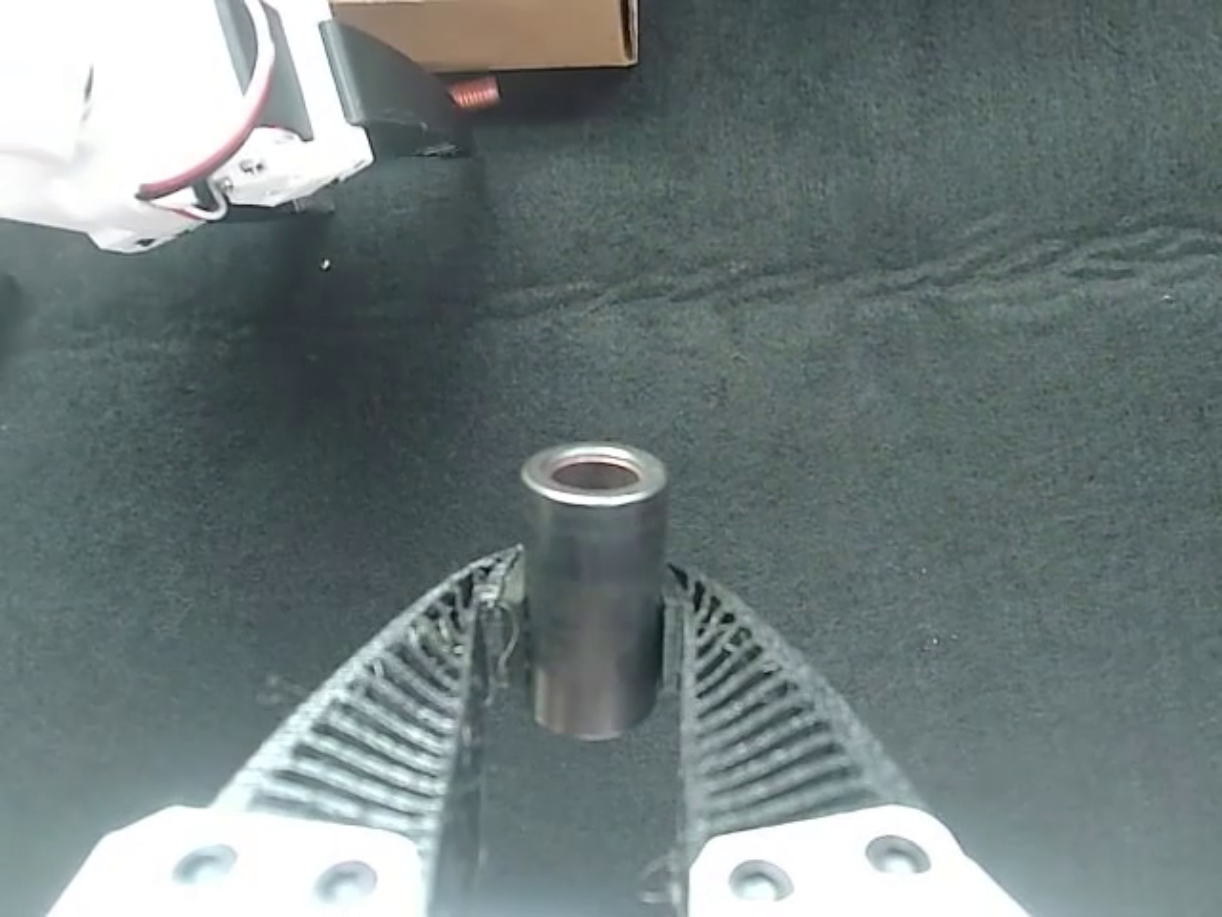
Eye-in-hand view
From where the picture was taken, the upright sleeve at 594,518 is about 11 centimeters away.
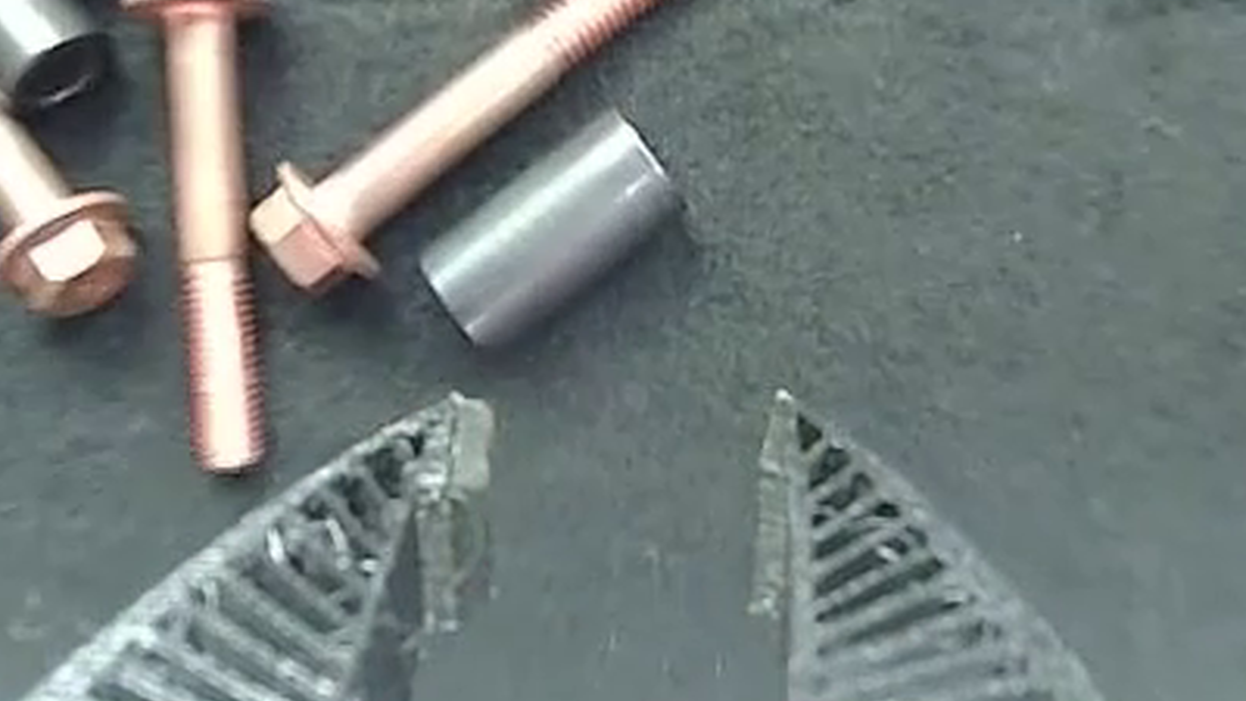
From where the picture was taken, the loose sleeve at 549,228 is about 20 centimeters away.
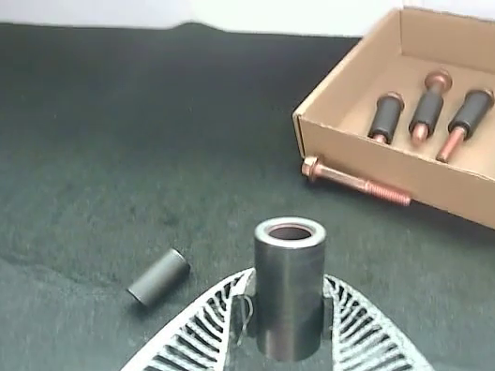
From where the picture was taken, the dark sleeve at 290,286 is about 11 centimeters away.
